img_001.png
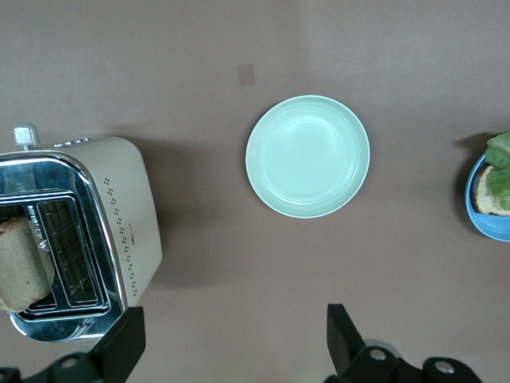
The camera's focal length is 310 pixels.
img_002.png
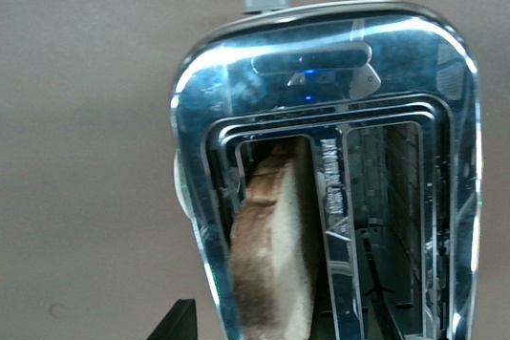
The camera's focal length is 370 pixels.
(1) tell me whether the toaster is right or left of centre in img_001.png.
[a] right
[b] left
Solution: b
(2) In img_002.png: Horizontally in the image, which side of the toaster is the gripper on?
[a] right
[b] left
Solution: b
